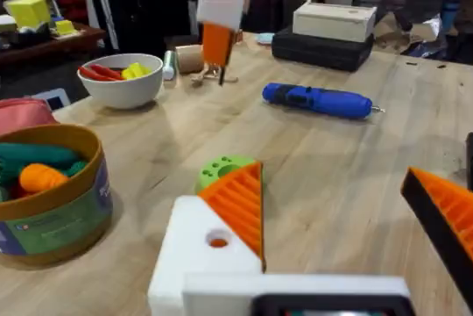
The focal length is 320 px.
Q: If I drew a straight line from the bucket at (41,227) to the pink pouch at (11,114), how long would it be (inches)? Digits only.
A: 9.8
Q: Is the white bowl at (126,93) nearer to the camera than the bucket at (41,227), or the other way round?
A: bucket
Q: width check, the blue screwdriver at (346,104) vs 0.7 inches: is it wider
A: Yep
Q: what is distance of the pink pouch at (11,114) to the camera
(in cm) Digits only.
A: 44.9
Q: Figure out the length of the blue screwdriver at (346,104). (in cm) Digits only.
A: 23.2
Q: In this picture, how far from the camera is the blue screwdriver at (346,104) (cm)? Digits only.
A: 56.3
